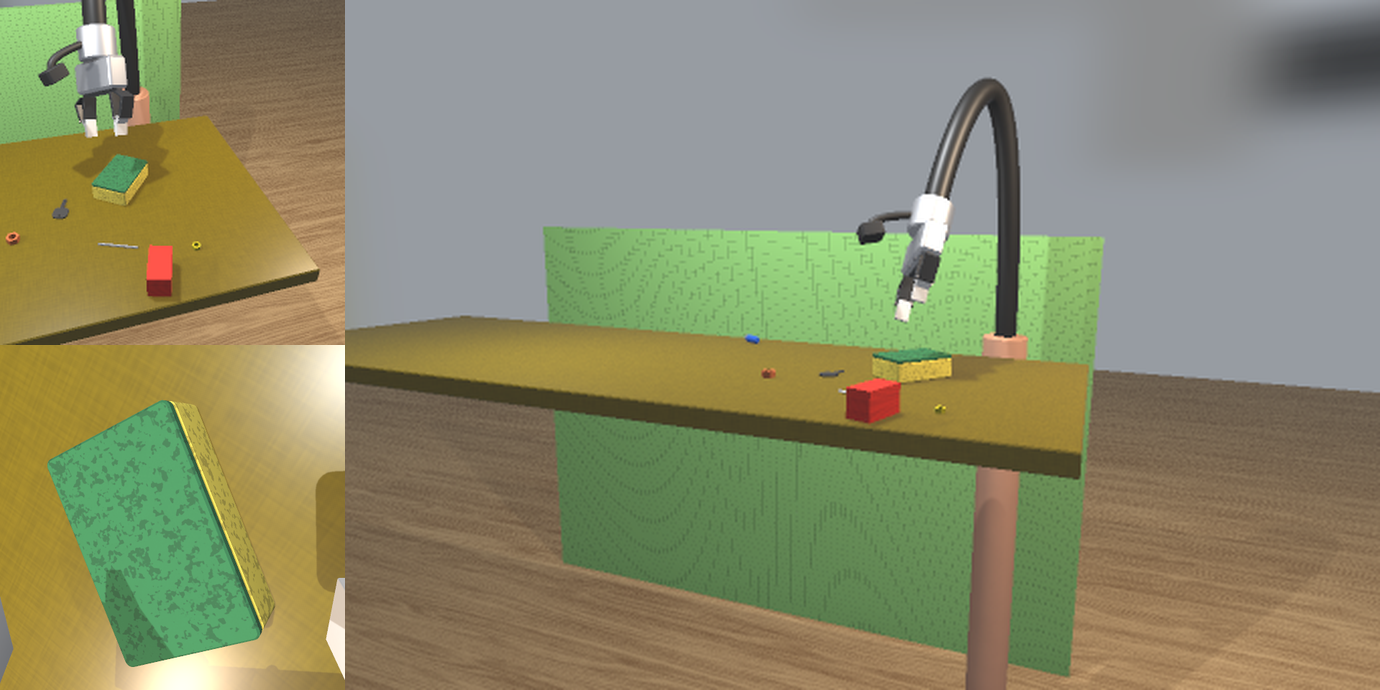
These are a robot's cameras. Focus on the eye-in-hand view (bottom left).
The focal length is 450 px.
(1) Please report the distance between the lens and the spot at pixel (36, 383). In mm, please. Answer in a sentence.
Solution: In this image, the depth of the spot at pixel (36, 383) is roughly 249 mm.
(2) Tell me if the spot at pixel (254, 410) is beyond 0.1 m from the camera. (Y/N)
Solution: Y.
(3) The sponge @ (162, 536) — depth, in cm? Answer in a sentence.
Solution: The distance between the lens and the sponge @ (162, 536) is 19.4 cm.
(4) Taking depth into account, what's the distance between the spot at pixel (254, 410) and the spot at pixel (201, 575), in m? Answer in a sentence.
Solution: The 3D distance between the spot at pixel (254, 410) and the spot at pixel (201, 575) comes to 0.079 m.
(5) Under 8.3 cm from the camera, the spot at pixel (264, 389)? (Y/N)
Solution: N.
